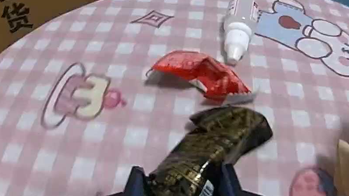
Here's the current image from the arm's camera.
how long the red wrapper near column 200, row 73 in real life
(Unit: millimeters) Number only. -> 62
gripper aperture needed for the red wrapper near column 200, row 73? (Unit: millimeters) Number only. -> 20
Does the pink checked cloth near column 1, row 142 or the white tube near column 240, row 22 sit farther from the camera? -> white tube
